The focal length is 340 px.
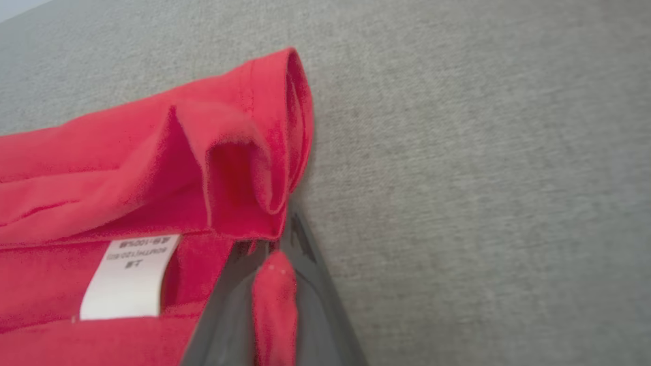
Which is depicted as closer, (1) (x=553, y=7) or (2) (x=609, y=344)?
(2) (x=609, y=344)

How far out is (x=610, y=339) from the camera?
8.1cm

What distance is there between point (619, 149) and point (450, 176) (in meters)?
0.048

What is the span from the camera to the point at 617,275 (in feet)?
0.288

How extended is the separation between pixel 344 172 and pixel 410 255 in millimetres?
34

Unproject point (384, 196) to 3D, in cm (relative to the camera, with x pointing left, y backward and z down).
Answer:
(-1.8, -10.6, 0.4)

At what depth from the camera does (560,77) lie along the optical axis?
0.399 feet

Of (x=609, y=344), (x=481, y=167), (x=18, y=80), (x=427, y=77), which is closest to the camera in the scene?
(x=609, y=344)

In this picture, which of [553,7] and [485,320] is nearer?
[485,320]

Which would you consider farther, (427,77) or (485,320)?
(427,77)

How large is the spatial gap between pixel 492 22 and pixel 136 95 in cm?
15.8

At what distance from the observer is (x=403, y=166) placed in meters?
0.111

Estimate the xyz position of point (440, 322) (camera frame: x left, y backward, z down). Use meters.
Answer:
(-0.029, -0.087, 0.036)

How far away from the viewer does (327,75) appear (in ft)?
0.453

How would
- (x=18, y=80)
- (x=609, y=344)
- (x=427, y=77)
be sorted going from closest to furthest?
(x=609, y=344)
(x=427, y=77)
(x=18, y=80)

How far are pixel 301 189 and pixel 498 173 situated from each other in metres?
0.059

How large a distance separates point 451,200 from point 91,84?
0.610ft

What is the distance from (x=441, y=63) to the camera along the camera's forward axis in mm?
132

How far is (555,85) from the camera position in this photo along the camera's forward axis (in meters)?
0.120

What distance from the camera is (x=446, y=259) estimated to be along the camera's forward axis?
0.094m

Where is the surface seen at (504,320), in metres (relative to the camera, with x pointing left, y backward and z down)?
(-0.044, -0.085, 0.034)

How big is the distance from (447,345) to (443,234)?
3.0 centimetres

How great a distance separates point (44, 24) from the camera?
0.246 m
